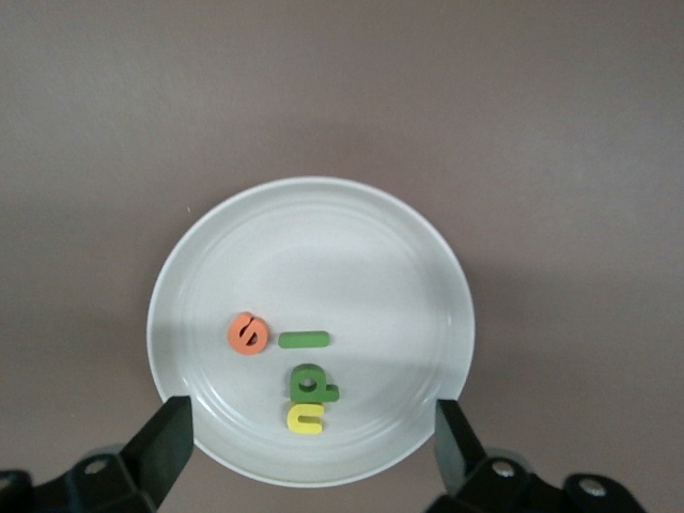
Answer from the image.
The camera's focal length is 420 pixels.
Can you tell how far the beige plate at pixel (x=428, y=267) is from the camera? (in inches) about 10.1 in
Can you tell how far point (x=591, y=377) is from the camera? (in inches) about 11.4 in
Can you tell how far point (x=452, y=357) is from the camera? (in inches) about 10.4 in
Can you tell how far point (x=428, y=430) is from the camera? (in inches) about 10.5 in
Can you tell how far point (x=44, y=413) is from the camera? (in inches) about 10.7 in
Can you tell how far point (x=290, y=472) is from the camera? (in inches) about 10.6 in
